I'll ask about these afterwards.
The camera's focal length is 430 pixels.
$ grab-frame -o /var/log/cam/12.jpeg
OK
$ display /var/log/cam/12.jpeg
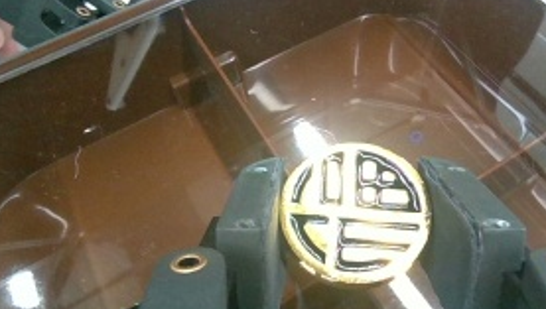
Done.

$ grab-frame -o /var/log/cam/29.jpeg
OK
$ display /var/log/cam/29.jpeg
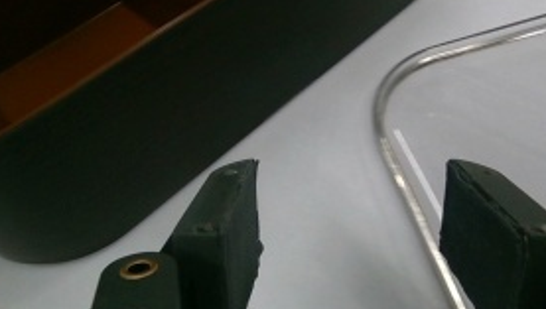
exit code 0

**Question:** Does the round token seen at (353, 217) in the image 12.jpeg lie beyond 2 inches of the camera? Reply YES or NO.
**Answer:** YES

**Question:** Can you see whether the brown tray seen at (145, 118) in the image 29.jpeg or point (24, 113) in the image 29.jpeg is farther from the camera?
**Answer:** Point (24, 113) in the image 29.jpeg sits farther back.

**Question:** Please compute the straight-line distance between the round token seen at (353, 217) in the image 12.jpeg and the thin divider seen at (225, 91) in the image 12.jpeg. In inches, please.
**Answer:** ~4.0 inches

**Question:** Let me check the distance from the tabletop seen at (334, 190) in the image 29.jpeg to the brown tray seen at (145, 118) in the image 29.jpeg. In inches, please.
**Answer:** Approximately 2.8 inches.

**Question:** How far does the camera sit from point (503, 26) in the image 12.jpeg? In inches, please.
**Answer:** 7.2 inches.

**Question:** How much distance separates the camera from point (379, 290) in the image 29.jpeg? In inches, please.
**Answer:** I'd estimate 5.3 inches.

